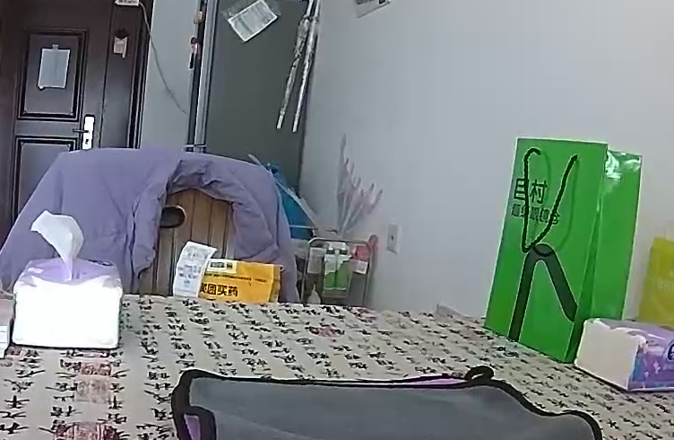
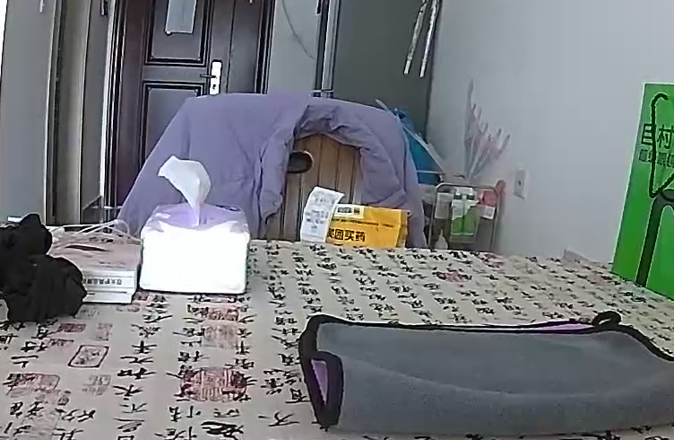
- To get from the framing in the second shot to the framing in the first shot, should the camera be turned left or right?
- Right.
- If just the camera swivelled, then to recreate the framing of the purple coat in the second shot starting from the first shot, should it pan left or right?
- Left.
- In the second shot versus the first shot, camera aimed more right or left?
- Left.
